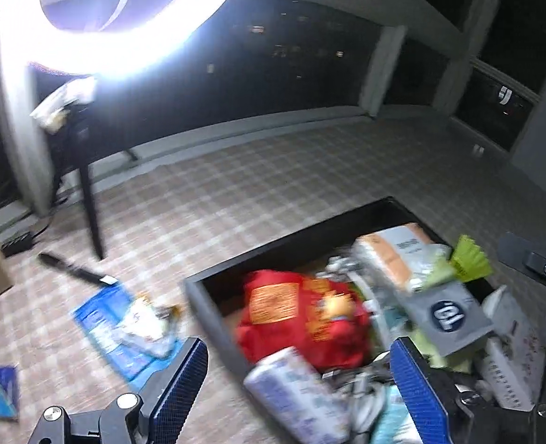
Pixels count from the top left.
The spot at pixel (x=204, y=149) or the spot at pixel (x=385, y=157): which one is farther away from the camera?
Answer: The spot at pixel (x=385, y=157)
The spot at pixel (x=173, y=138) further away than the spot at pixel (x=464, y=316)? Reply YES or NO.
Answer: YES
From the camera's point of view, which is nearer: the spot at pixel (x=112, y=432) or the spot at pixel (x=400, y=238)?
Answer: The spot at pixel (x=112, y=432)
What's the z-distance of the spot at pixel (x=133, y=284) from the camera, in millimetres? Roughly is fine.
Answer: 290 mm
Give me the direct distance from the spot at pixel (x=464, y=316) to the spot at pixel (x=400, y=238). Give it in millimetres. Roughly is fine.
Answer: 128 mm
